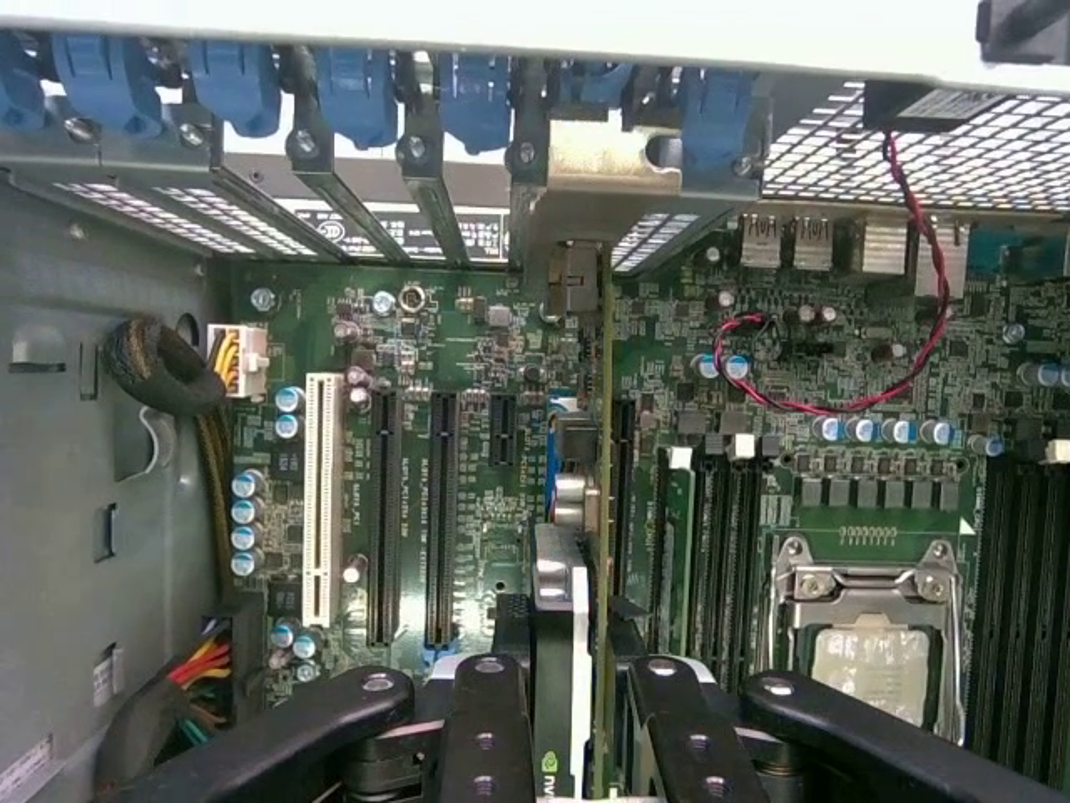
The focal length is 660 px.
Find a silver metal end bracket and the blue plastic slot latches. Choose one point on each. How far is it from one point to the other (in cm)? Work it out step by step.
Silver metal end bracket: at (602, 159), depth ≈ 12.1 cm
Blue plastic slot latches: at (361, 84), depth ≈ 10.7 cm
Difference across the image ≈ 4.1 cm
Depth difference = 12.1 - 10.7 = 1.4 cm
Straight-line distance = sqrt(difference across the image^2 + depth difference^2) = sqrt(4.1^2 + 1.4^2) = 4.3 cm
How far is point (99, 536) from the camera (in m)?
0.170
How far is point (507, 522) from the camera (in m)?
0.234
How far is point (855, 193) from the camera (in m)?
0.189
